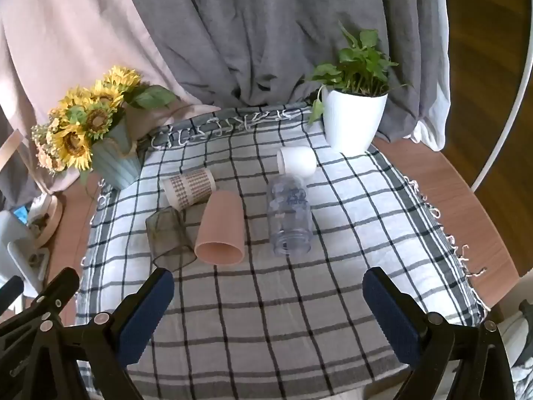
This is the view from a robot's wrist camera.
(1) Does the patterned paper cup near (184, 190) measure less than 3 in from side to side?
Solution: Yes.
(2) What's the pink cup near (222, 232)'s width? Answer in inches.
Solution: About 3 in, judging by the image.
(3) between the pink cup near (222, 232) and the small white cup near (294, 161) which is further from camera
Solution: Probably the small white cup.
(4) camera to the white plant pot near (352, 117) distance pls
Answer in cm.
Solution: 40 cm.
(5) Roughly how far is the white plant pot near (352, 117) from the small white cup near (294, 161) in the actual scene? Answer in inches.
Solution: Looks like 6 in.
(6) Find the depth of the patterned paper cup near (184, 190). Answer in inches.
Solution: 15 in, roughly.
